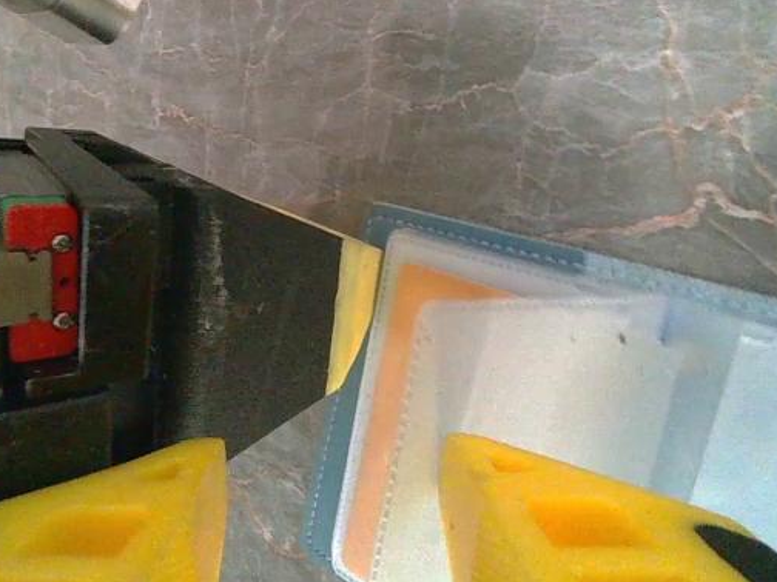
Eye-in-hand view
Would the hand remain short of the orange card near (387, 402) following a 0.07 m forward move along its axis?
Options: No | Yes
No
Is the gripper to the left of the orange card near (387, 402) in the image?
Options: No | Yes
Yes
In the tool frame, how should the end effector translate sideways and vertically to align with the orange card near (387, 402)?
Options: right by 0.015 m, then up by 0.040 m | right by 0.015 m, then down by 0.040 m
right by 0.015 m, then down by 0.040 m
